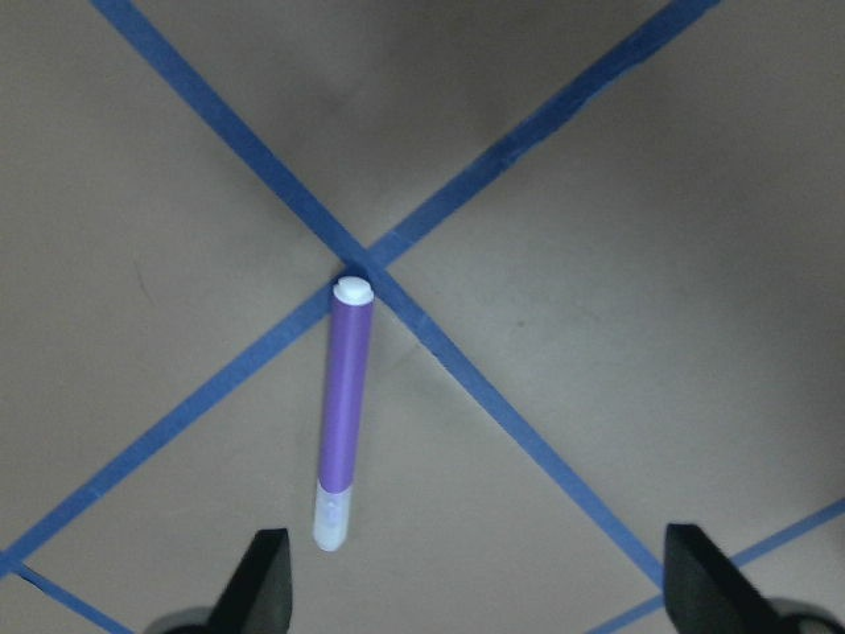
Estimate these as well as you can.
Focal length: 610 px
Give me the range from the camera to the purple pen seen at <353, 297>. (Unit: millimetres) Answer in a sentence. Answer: The camera is separated from the purple pen seen at <353, 297> by 226 mm.
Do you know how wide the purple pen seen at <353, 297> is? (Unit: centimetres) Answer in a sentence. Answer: Side to side, the width of the purple pen seen at <353, 297> is about 1.5 cm.
